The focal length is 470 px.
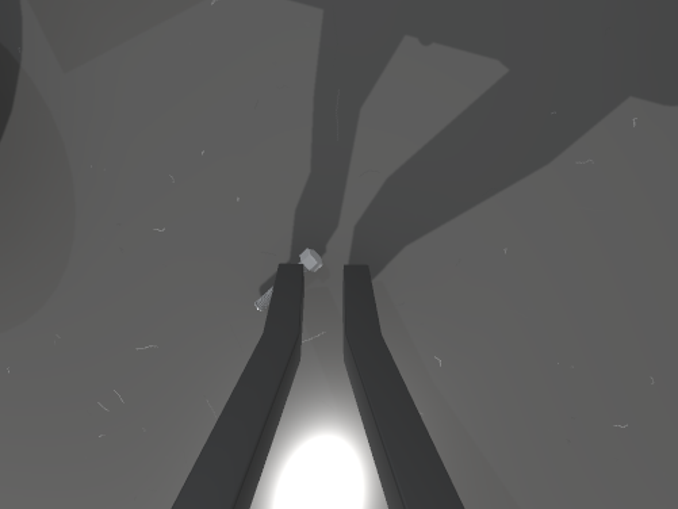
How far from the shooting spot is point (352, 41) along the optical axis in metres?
0.132

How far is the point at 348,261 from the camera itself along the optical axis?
0.149 m

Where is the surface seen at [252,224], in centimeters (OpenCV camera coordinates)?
(-2.8, -1.0, 15.1)

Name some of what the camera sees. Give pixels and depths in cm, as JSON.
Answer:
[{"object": "bolt", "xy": [310, 264], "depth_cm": 14.5}]

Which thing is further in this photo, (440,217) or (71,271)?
(71,271)

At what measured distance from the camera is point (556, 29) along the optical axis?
0.123 m

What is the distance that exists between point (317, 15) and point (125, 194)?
83 millimetres

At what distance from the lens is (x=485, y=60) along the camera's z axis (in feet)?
0.418

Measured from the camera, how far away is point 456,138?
13.4 cm

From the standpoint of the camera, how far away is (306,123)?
0.458 feet

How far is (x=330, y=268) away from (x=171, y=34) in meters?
0.085

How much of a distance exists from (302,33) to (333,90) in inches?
0.70

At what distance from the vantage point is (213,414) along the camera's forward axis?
0.173m

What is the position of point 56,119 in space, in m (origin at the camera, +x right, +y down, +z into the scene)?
(-0.092, -0.044, 0.152)

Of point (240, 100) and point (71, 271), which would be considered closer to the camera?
point (240, 100)

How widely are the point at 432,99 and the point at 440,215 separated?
3.4cm

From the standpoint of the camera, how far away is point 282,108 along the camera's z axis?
0.458 ft
